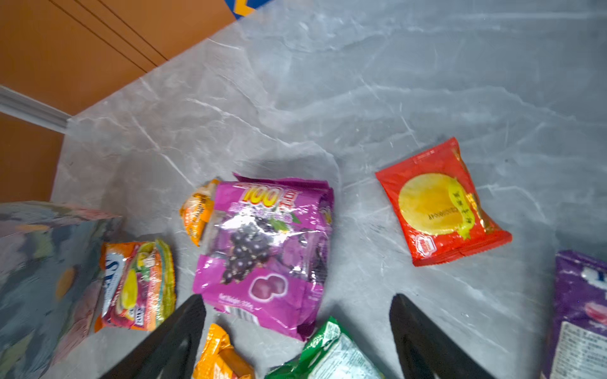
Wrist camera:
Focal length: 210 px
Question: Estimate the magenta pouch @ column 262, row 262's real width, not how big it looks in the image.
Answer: 14.6 centimetres or so.

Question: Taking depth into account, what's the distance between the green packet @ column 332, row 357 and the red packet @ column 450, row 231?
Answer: Around 16.2 centimetres.

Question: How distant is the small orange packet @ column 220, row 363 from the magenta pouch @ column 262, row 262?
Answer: Somewhere around 13.7 centimetres.

